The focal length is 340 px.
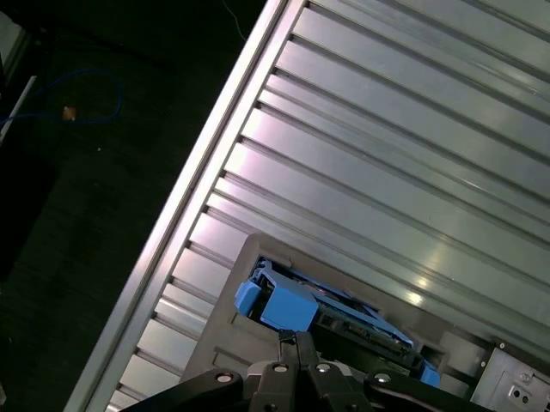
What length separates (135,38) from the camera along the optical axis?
46.21 inches

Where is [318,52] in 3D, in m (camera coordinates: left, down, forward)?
(-0.045, -0.165, 0.354)

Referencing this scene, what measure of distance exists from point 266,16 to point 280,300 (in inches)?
11.88

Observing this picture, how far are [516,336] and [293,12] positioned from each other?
406mm

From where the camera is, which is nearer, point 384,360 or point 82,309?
point 384,360

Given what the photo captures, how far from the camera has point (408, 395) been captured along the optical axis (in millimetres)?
99

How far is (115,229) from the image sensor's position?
1157 mm

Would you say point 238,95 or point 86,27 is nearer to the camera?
point 238,95

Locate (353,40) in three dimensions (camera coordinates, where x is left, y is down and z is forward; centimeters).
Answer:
(-8.2, -17.7, 35.2)

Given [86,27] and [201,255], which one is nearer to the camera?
[201,255]

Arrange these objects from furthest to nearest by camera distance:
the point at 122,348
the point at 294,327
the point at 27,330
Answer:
the point at 27,330
the point at 122,348
the point at 294,327

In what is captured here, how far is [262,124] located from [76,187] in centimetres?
105.1

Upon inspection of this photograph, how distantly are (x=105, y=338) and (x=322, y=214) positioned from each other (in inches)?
9.95

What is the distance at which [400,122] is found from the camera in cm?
35.0

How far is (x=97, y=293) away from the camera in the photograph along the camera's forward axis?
3.777ft

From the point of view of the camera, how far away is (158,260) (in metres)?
0.352

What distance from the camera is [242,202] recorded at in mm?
347

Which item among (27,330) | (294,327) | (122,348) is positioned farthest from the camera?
(27,330)

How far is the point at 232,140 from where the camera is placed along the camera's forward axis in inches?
13.63

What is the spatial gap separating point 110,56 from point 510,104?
1237 millimetres

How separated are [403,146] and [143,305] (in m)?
0.310

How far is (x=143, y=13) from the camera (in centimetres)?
117.6

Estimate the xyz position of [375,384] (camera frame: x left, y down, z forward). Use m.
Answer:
(-0.031, 0.054, 0.104)
